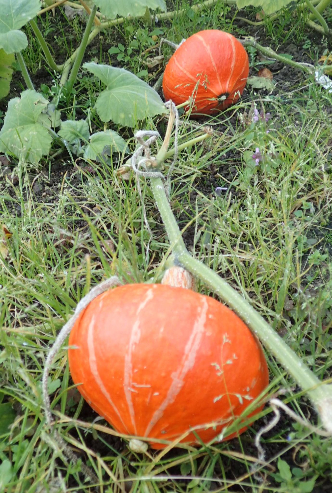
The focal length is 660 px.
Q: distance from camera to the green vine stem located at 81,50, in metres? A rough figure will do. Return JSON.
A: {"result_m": 1.5}
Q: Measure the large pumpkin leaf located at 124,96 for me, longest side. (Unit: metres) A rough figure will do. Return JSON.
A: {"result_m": 0.2}
